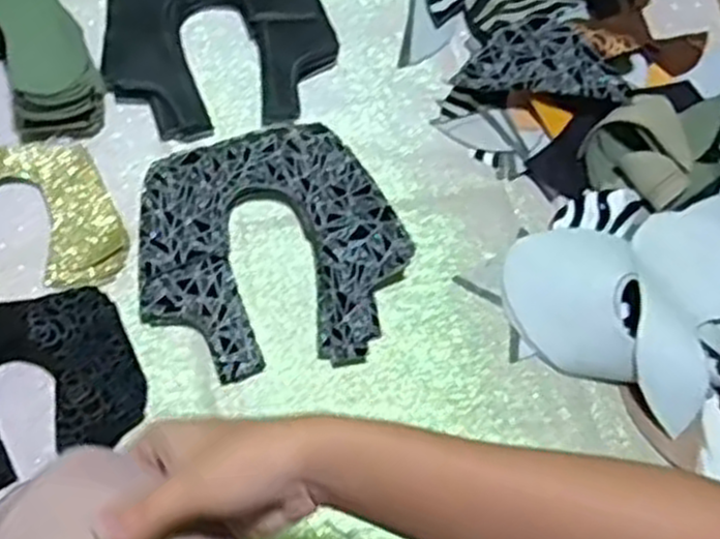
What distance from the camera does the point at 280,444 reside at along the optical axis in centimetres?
38.3

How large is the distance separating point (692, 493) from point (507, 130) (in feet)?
1.299

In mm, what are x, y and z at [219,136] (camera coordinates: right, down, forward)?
(-117, -112, 684)

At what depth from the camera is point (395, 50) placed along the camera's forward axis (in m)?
0.749

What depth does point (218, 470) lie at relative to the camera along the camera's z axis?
37.3cm

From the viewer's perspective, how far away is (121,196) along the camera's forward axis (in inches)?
26.05

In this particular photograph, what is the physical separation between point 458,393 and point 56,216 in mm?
337

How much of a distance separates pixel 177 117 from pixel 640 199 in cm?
37.7

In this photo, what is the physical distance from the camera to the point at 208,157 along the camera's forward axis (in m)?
0.641

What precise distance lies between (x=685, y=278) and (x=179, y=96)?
16.68 inches

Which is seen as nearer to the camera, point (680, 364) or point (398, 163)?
point (680, 364)

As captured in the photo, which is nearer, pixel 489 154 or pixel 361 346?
pixel 361 346

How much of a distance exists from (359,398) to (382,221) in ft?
0.442

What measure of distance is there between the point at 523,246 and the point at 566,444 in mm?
151

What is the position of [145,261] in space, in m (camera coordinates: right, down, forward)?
(-0.159, -0.006, 0.603)

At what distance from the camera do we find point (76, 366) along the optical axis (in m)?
0.553

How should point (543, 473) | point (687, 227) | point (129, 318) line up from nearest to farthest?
point (543, 473) < point (129, 318) < point (687, 227)

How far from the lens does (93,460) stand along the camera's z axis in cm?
40.6

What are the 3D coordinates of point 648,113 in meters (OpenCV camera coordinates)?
(0.223, -0.122, 0.674)

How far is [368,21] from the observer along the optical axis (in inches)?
30.19

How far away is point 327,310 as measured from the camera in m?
0.612

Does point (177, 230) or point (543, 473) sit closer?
point (543, 473)

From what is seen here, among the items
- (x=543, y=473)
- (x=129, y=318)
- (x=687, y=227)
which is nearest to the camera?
(x=543, y=473)
